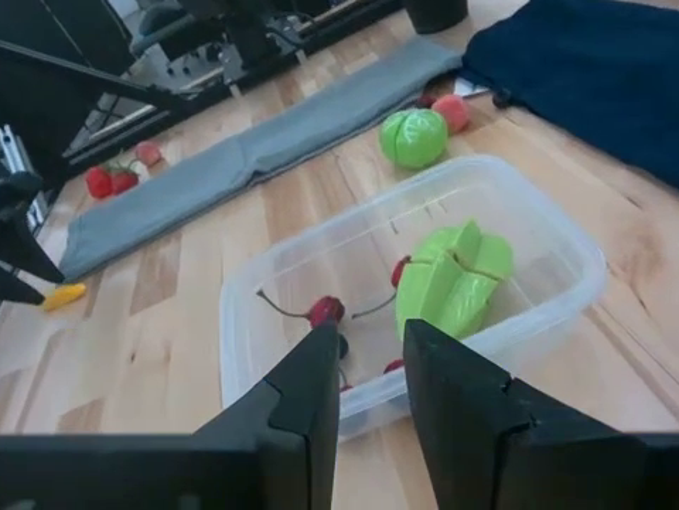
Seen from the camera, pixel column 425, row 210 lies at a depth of 27 cm.
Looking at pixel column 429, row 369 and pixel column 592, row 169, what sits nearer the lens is pixel column 429, row 369.
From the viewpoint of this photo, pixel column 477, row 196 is 27 cm away.
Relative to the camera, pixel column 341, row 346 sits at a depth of 26 cm.
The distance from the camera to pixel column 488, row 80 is 41 cm.
